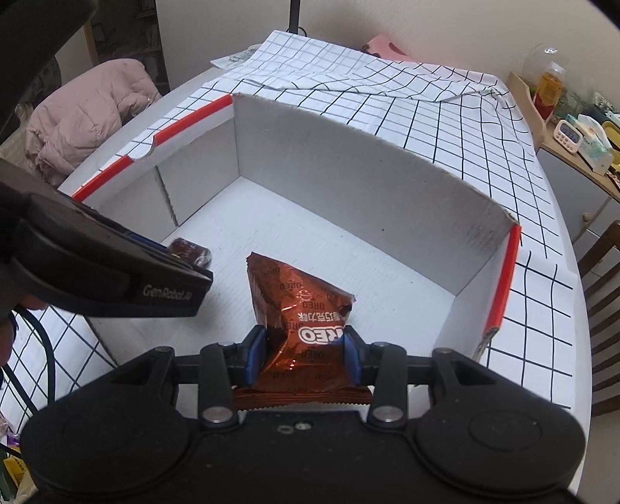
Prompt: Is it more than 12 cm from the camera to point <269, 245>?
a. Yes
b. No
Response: a

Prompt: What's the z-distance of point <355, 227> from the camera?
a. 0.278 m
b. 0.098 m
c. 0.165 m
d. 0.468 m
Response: a

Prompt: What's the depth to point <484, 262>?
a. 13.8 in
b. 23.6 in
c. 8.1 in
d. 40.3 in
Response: c

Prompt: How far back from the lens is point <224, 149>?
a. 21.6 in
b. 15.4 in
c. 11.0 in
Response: c

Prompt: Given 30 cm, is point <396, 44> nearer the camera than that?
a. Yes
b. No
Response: b

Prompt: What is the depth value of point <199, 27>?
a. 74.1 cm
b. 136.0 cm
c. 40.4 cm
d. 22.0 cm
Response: a

